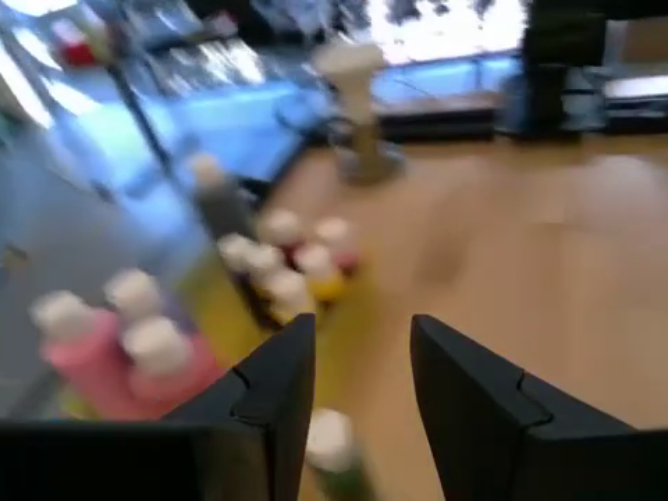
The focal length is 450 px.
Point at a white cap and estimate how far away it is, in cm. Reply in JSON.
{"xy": [330, 437], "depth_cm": 24.7}
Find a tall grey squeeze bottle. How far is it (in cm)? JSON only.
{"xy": [224, 209], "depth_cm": 42.3}
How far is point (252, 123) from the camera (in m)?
3.154
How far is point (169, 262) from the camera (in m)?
2.103
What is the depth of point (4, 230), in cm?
278.5
